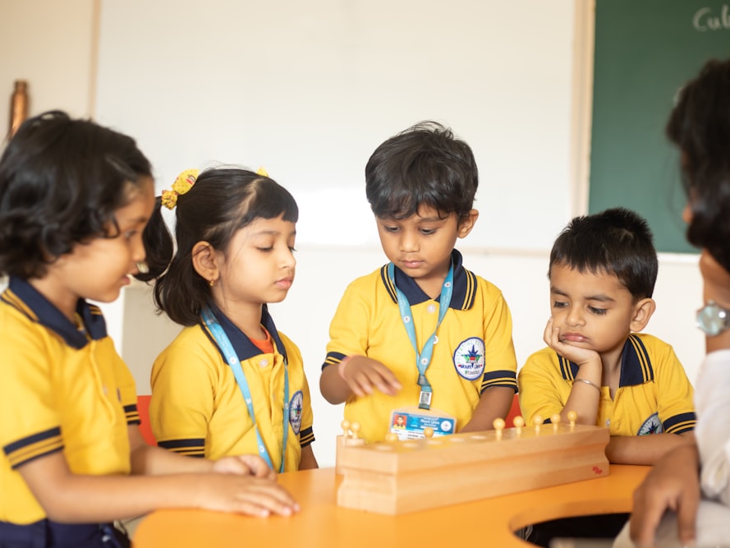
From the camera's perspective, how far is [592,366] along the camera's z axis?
2.04 meters

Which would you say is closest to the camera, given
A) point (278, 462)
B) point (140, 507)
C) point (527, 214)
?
point (140, 507)

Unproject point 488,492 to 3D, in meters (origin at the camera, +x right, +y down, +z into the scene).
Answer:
(0.20, 0.36, 1.37)

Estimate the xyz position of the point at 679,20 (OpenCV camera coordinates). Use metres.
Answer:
(1.41, -1.14, 3.78)

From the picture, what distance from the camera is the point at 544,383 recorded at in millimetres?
2153

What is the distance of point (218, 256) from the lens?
2032mm

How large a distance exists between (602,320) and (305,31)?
244cm

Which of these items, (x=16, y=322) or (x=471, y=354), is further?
(x=471, y=354)

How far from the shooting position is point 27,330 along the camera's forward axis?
1.31 m

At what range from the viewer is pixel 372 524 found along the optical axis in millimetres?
1186

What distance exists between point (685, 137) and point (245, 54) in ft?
10.4

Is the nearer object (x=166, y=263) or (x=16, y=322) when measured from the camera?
(x=16, y=322)

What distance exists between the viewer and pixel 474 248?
3.87 metres

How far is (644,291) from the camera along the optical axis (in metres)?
2.18

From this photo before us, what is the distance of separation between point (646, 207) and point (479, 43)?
1072 millimetres

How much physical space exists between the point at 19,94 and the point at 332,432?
222 centimetres

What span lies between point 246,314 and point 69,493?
84 centimetres

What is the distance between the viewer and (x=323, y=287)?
4.01 meters

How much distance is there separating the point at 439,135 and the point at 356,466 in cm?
131

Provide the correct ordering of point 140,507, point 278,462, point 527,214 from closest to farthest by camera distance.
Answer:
point 140,507, point 278,462, point 527,214

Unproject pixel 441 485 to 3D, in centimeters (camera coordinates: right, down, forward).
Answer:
(12, 32, 128)

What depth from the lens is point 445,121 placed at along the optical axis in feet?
12.8

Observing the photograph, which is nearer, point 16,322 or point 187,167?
point 16,322
